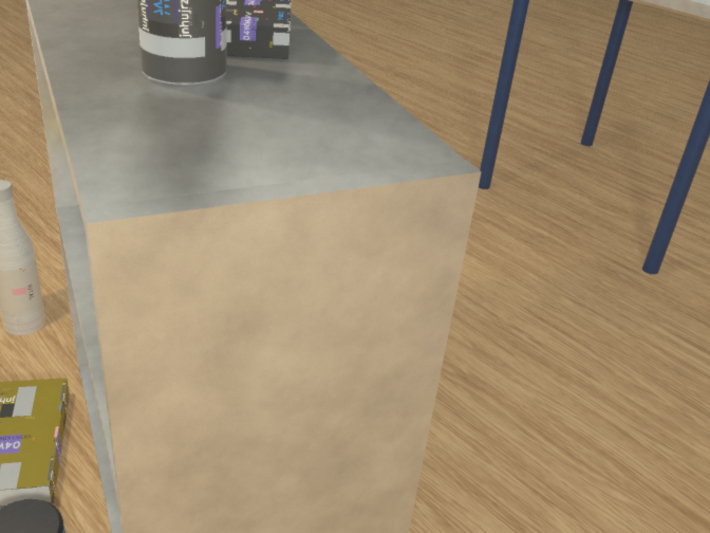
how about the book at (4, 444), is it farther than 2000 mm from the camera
No.
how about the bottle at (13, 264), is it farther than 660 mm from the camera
Yes.
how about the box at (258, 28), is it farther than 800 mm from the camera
No.
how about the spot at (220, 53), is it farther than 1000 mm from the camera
No.
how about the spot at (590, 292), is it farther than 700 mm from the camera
Yes.
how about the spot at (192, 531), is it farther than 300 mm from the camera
Yes.
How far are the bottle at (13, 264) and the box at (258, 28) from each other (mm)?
592
